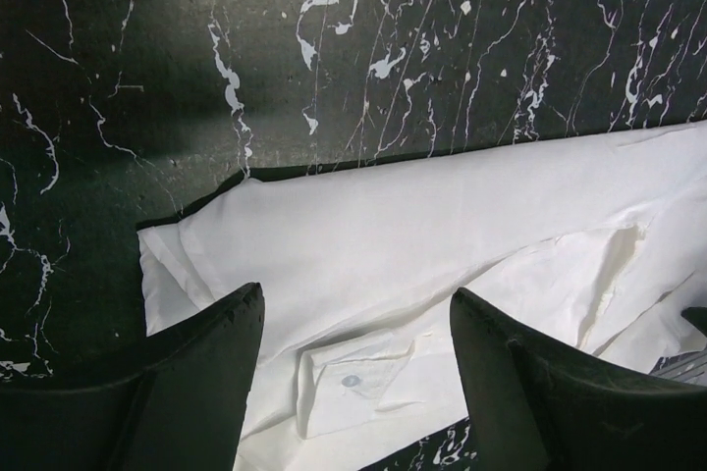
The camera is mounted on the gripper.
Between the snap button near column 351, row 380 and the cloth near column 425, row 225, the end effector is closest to the cloth.
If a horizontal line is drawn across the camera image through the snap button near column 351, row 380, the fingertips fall above it.
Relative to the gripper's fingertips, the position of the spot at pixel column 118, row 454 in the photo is lower.
